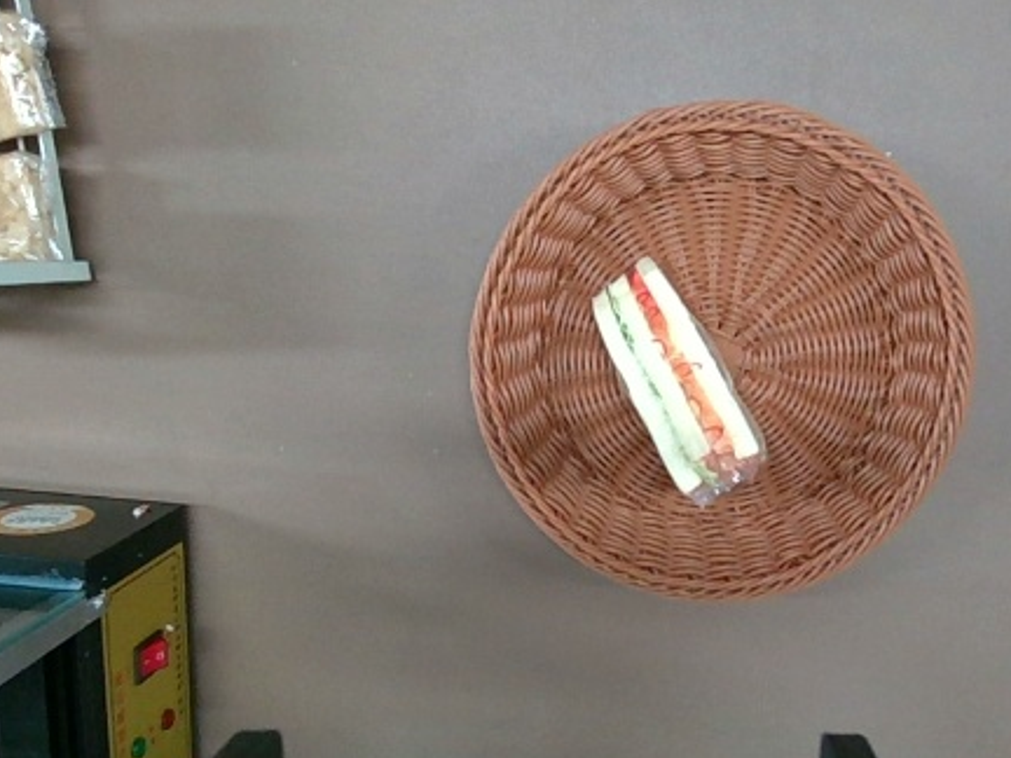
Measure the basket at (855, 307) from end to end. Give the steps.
Physical size ≈ 29.2 cm
Endpoints: (469, 350), (972, 350)
Size in the image = 972 - 469 = 503 px
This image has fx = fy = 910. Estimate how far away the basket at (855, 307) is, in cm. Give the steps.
Distance = focal length × physical size / size in the image = 910 × 29.2 / 503 = 52.8 cm
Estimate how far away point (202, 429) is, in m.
0.609
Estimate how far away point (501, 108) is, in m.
0.554
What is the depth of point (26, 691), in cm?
51.0
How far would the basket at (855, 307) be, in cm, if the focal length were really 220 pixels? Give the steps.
Distance = focal length × physical size / size in the image = 220 × 29.2 / 503 = 12.8 cm
